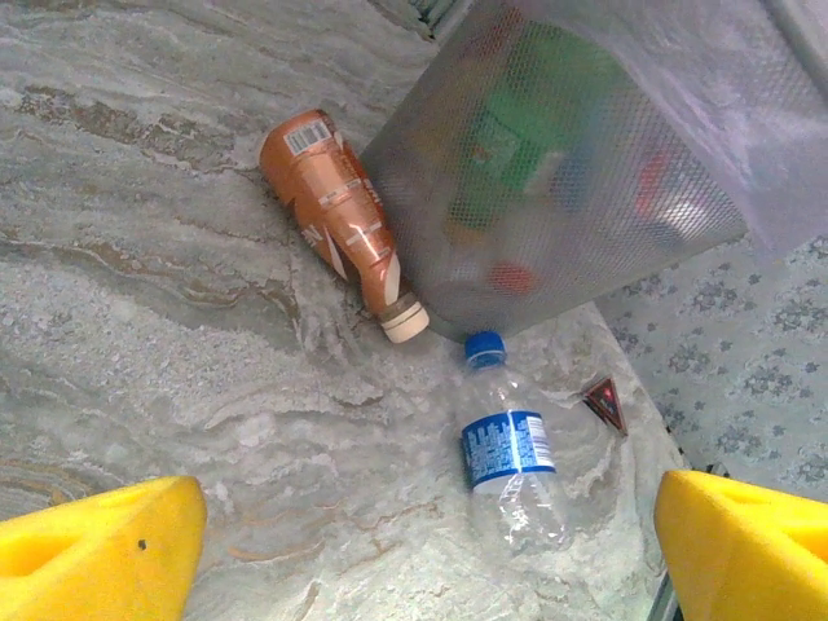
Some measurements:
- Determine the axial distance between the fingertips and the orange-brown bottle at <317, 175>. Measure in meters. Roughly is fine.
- 0.26m along the approach axis.
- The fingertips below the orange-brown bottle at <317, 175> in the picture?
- Yes.
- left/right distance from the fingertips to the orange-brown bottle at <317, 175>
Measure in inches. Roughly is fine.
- It's 3in left.
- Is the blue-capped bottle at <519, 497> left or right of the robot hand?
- Right, judging by the image.
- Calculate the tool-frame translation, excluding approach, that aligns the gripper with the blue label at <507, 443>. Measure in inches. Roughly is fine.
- The gripper should go 2in right and 6in down.
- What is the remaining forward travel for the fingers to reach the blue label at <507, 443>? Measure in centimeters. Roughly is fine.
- 19cm.
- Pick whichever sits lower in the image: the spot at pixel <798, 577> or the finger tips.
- In the image, the spot at pixel <798, 577> appears lower than the finger tips.
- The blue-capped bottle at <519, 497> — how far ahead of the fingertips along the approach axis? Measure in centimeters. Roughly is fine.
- About 17cm, forward only.
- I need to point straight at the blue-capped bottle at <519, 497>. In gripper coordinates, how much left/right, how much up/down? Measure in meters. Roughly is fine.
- You'd move 0.06m right and 0.17m down.
